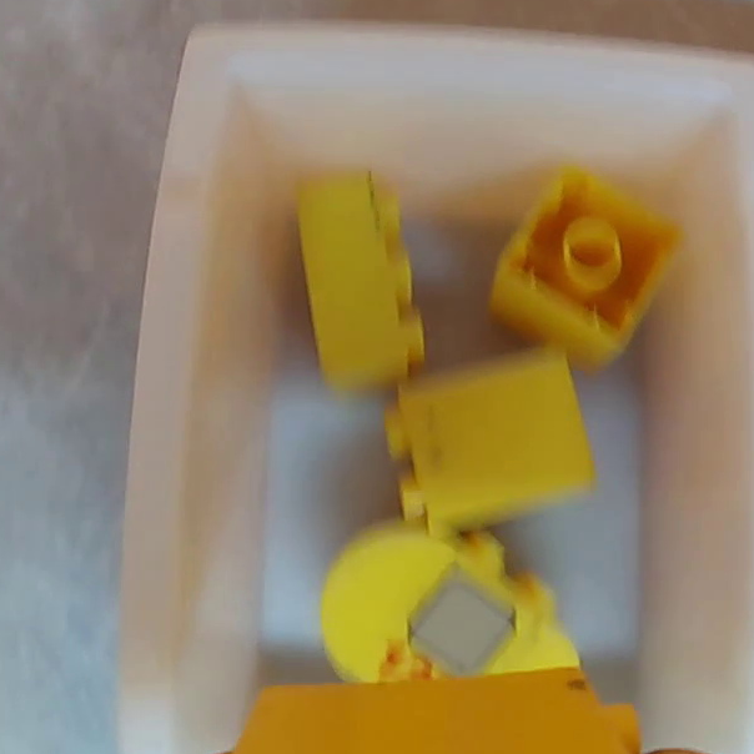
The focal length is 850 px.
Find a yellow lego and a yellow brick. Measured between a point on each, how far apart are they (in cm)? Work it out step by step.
Yellow lego: pixel (586, 261), depth ≈ 18.8 cm
Yellow brick: pixel (497, 443), depth ≈ 18.4 cm
Gap across the image ≈ 4.5 cm
Depth gap = 18.8 − 18.4 = 0.4 cm
Total distance = √(gap across the image² + depth gap²) = √(4.5² + 0.4²) = 4.5 cm
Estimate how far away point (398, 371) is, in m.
0.189
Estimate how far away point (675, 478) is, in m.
0.185
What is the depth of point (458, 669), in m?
0.175
